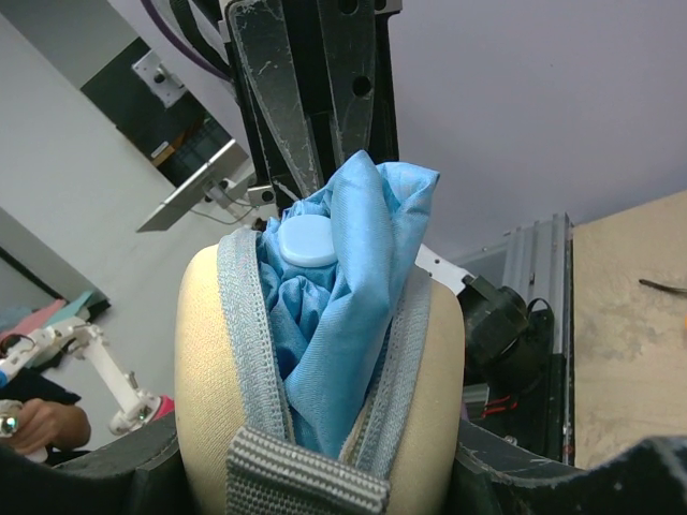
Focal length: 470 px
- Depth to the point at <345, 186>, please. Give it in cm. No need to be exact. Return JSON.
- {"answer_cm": 10}
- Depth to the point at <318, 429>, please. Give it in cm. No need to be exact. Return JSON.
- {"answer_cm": 8}
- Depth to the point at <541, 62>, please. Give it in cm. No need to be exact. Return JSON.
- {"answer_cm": 59}
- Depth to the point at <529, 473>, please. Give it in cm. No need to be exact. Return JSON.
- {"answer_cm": 8}
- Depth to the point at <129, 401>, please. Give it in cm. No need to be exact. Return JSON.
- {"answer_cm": 95}
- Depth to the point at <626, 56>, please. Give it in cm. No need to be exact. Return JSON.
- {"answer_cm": 56}
